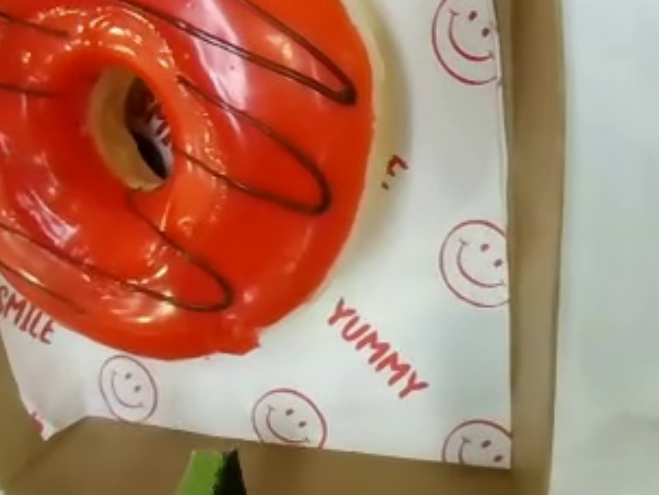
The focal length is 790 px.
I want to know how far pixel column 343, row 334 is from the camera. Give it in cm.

16.7 cm

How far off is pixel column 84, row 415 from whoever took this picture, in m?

0.197 m

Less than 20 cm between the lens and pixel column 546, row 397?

yep

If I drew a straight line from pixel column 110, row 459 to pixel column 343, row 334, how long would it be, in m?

0.069 m

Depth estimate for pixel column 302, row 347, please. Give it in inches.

6.8 in

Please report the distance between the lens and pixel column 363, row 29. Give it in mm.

125 mm

